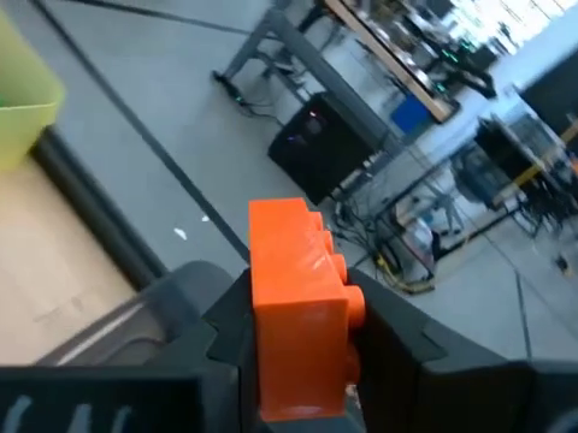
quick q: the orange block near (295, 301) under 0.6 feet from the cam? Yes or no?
Yes.
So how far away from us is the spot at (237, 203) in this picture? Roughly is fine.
Depth: 6 feet.
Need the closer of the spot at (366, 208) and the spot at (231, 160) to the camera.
That would be the spot at (231, 160).
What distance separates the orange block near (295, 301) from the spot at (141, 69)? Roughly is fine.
My estimate is 7 feet.
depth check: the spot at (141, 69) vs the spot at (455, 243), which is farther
The spot at (455, 243) is further.
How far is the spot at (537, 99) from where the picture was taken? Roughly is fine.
Roughly 7 feet from the viewpoint.
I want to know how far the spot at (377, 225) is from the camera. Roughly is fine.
8 feet.
